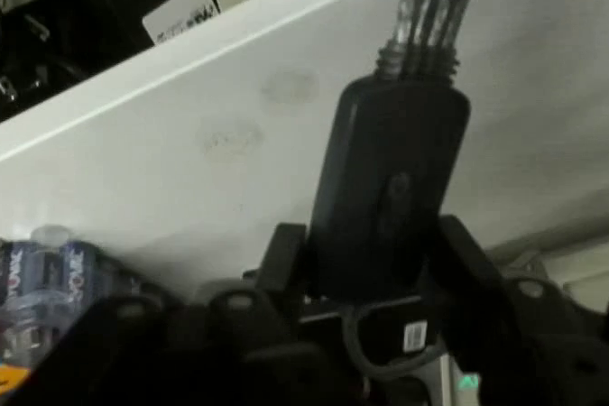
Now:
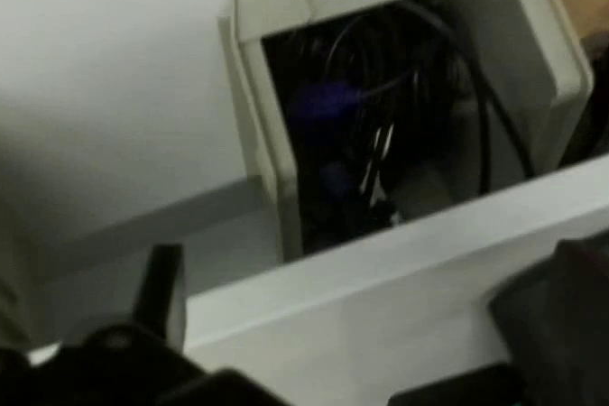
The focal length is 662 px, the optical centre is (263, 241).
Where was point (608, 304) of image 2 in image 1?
on the gripper
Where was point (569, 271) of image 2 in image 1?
on the gripper
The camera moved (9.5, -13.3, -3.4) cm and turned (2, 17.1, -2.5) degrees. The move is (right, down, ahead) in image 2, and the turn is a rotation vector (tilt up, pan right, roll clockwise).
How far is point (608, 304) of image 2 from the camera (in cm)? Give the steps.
Same point in image 1: it moves with the camera, so can't triangulate
Depth: about 12.8 cm
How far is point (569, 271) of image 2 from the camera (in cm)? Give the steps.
Same point in image 1: it moves with the camera, so can't triangulate
Depth: about 14.5 cm
